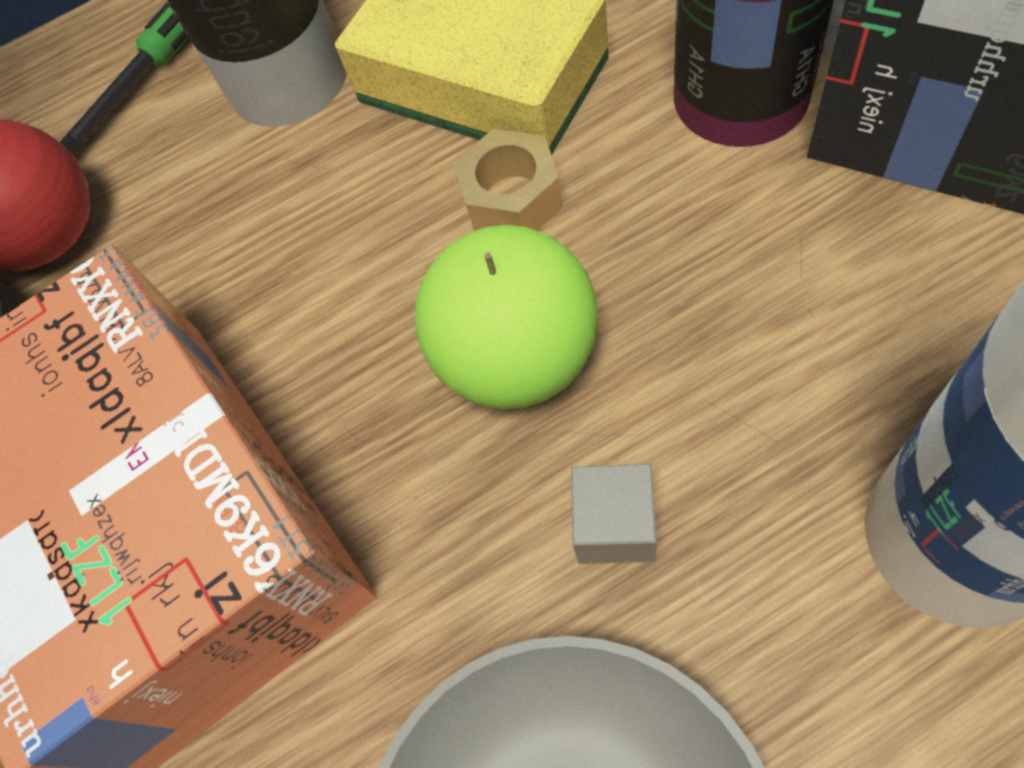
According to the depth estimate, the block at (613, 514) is 28cm from the camera.
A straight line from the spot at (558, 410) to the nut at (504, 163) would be 11cm long.
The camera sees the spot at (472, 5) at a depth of 37cm.
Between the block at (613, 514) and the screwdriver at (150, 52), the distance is 32cm.
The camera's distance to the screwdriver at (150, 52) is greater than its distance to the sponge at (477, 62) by 7cm.
